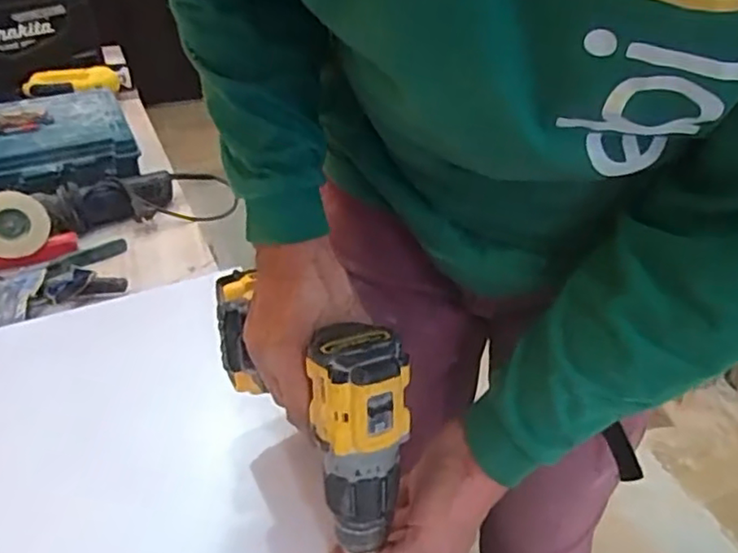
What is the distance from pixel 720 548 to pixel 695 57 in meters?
1.225

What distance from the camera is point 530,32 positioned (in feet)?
0.787

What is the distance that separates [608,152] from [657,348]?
118 mm

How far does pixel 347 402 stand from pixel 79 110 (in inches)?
43.60

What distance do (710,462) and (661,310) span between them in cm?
118.5

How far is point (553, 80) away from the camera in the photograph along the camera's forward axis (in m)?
0.258

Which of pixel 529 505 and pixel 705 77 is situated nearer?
pixel 705 77

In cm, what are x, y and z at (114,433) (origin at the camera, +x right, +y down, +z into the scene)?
(-29.3, 18.3, 76.3)

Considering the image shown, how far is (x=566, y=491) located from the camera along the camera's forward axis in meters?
0.549

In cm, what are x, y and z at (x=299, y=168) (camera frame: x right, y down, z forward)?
(-4.8, -7.6, 45.0)

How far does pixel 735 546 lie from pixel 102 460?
3.685 feet

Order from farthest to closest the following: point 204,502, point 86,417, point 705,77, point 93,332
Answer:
1. point 93,332
2. point 86,417
3. point 204,502
4. point 705,77

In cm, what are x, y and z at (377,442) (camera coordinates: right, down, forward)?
(0.7, 10.9, 41.3)

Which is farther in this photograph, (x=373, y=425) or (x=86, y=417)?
(x=86, y=417)

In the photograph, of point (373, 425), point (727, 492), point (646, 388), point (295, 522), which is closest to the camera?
point (646, 388)

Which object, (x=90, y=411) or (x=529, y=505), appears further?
(x=90, y=411)

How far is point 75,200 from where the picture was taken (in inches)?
41.87

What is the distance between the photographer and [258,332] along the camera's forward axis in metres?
0.470

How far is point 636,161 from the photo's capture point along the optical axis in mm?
325

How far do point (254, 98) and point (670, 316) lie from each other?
302mm

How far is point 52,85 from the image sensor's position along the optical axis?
1.514 meters

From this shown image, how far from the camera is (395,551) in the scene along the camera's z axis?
1.495 feet

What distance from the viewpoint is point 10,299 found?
35.27 inches
